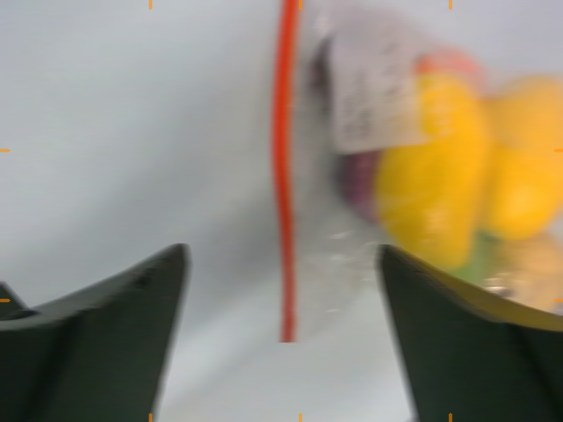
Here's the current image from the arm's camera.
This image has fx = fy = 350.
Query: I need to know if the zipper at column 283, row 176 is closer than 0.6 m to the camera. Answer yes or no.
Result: Yes.
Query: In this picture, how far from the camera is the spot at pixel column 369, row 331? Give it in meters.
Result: 0.305 m.
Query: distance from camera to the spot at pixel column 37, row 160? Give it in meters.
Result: 0.235 m.
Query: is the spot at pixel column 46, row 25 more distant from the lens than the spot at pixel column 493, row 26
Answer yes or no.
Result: No.
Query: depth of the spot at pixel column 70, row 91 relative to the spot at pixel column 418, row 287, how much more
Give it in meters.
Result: 0.128 m.
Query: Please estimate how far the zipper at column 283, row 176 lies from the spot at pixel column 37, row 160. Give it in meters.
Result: 0.175 m.
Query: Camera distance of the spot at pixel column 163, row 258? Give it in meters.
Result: 0.127 m.
